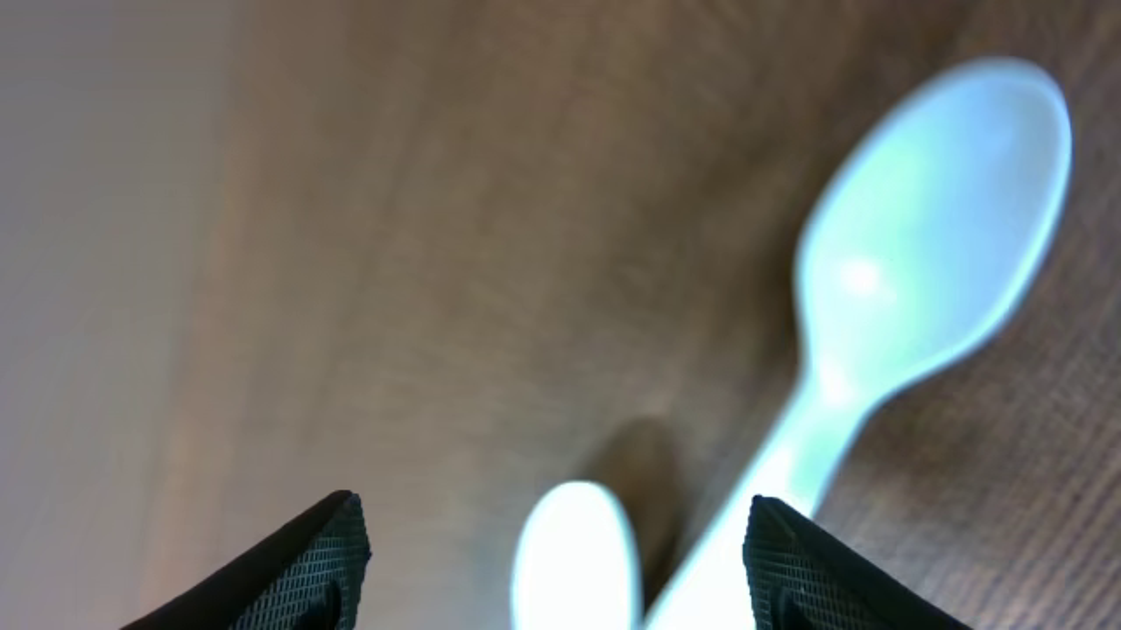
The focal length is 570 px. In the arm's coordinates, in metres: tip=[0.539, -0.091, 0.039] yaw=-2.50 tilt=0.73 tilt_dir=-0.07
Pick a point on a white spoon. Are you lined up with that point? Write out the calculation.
White spoon: pixel (573, 580)
Where the gripper would land if it went straight down: (666, 466)
Offset right in the image ≈ -0.024 m
Offset up in the image ≈ -0.032 m
Image right, in the arm's axes = (cos(yaw), sin(yaw)) = (cos(-2.50), sin(-2.50)) = (-0.801, -0.598)
Image up, in the arm's axes = (-sin(yaw), cos(yaw)) = (0.598, -0.801)
Move = offset right × image right + offset up × image up = -0.024 × (-0.801, -0.598) + (-0.032) × (0.598, -0.801) = (0.000, 0.040) m
Goal = tip + move = (0.539, -0.091) + (0.000, 0.040) = (0.539, -0.051) m
Distance to move = √(0.000² + 0.040²) = 0.040 m
Lined up (within 0.02 m)? 0.040 ≥ 0.02, so no
